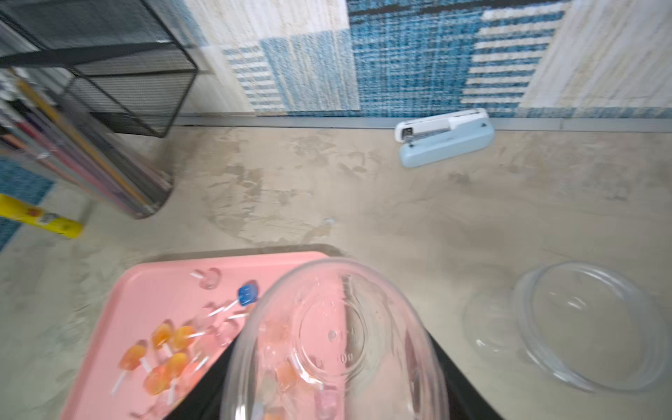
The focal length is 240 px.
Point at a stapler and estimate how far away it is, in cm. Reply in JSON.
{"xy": [437, 137], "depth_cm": 28.1}
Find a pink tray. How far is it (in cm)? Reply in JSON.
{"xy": [157, 292], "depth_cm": 30.0}
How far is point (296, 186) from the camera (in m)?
0.33
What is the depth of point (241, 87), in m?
0.40
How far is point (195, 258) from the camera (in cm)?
31.6
